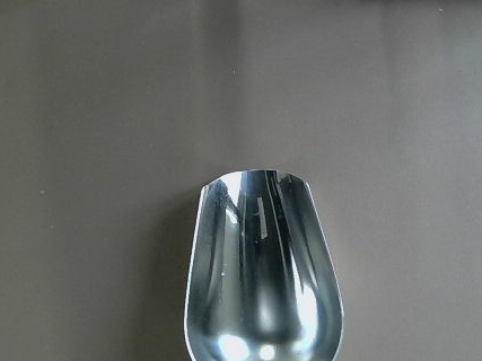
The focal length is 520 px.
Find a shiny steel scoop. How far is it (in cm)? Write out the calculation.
Location: (264, 297)
Edges: (184, 328), (342, 328)
Size in the image = 342 - 184 = 158 px
True size ≈ 9.7 cm
Distance = focal length * true size / size in the image = 520 * 9.7 / 158 = 31.9 cm
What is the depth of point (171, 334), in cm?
35.9
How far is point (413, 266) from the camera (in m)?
0.359
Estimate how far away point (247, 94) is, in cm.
35.8
